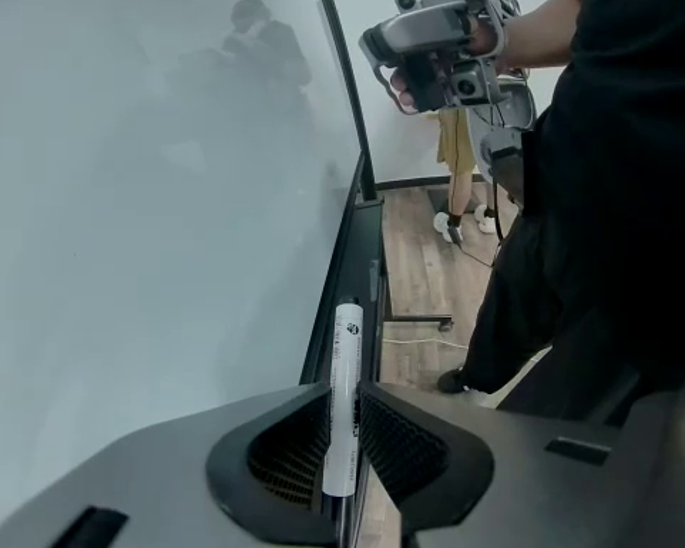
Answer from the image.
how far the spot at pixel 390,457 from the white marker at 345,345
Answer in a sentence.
Between the spot at pixel 390,457 and the white marker at 345,345, the distance is 5.9 centimetres.
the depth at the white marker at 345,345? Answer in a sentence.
Measured from the camera, the white marker at 345,345 is 11.1 centimetres away.
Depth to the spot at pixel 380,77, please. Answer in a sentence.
The photo places the spot at pixel 380,77 at a depth of 15.3 centimetres.
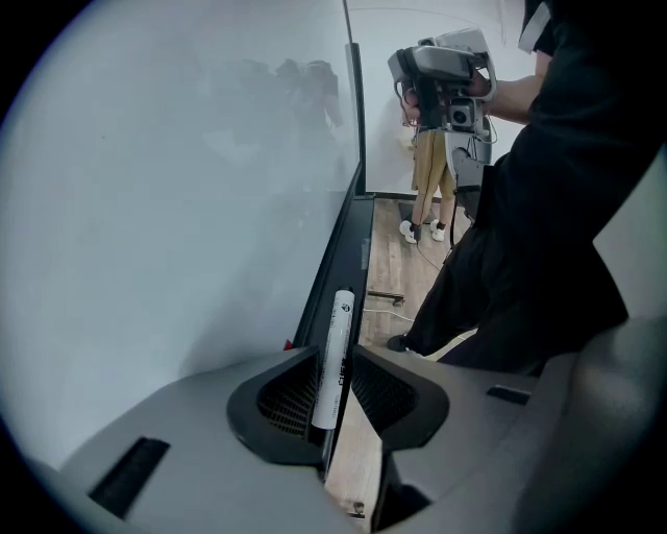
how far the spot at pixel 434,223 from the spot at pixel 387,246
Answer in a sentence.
Between the spot at pixel 434,223 and the spot at pixel 387,246, the distance is 56.2 centimetres.
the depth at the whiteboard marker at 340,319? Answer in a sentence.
Measured from the camera, the whiteboard marker at 340,319 is 10.9 centimetres away.
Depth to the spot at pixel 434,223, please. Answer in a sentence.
The photo places the spot at pixel 434,223 at a depth of 131.3 centimetres.
